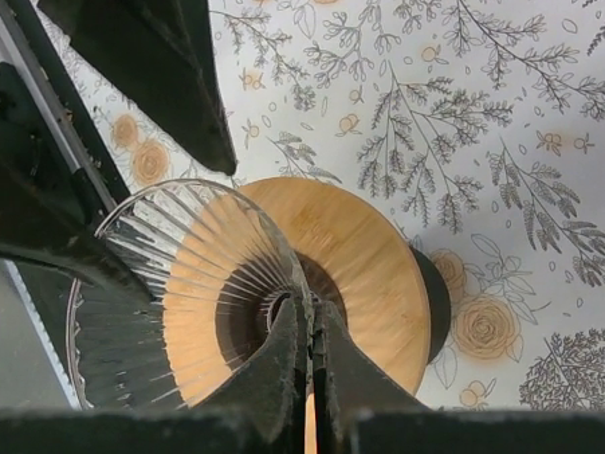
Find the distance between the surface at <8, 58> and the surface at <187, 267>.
438 mm

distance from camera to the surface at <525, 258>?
304 mm

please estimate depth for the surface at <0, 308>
511 mm

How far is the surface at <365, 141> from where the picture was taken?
355 mm

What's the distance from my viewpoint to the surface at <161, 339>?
216 mm

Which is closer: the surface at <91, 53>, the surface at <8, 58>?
the surface at <91, 53>

